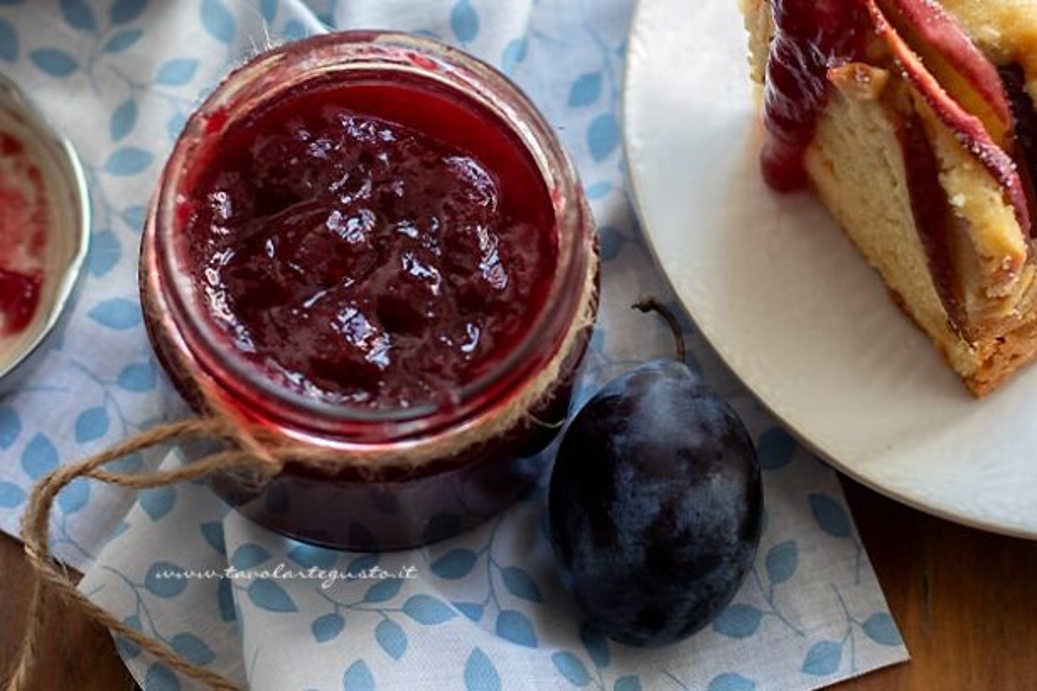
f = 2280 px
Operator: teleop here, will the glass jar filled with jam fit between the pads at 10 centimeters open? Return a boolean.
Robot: True
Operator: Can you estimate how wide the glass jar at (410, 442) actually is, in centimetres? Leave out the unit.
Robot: 7.7
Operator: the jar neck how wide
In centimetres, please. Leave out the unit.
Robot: 7.6
